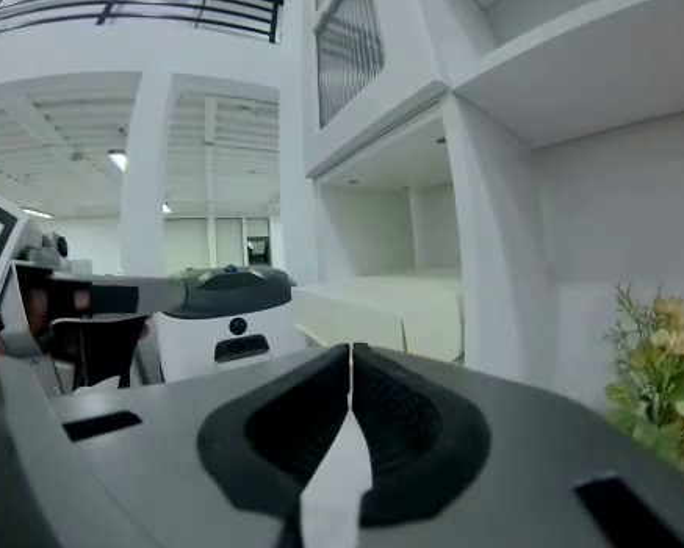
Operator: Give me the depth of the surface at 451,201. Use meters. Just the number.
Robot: 0.399
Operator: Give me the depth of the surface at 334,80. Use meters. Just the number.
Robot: 0.283
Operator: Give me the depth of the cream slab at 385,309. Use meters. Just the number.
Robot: 0.176
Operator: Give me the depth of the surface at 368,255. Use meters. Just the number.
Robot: 0.433
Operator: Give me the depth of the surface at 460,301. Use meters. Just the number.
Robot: 0.189
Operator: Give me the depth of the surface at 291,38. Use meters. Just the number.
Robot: 1.065
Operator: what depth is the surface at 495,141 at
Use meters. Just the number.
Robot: 0.186
